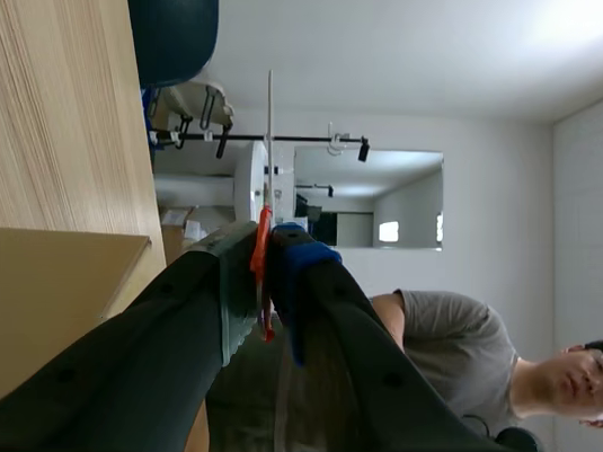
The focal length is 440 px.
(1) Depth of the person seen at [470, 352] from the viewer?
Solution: 94.5 centimetres
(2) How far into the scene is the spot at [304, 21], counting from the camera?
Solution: 158.8 centimetres
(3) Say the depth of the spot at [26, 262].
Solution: 18.7 centimetres
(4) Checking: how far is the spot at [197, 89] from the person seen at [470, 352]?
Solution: 163.3 centimetres
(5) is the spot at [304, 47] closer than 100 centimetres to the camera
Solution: no
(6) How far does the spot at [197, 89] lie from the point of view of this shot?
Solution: 201.9 centimetres
